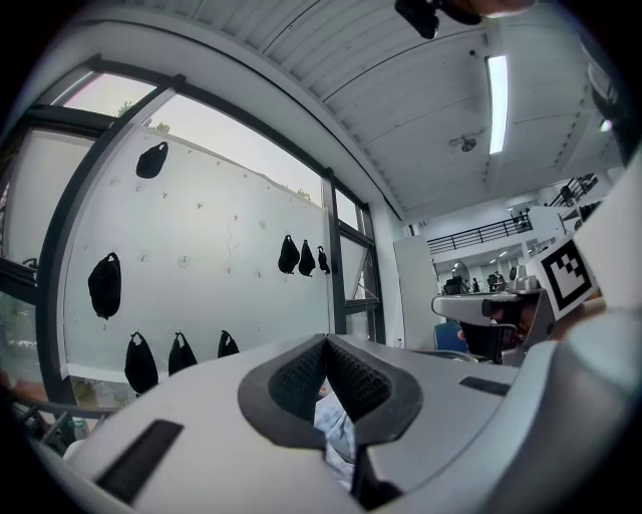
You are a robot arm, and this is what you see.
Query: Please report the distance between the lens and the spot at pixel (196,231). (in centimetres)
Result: About 61.3cm.
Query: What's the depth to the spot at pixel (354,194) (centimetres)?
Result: About 206.4cm.
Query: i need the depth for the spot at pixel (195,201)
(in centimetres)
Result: About 62.2cm.
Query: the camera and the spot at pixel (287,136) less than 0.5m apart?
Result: No.
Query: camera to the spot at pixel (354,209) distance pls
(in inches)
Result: About 85.1in.
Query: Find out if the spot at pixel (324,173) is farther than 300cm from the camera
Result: No.
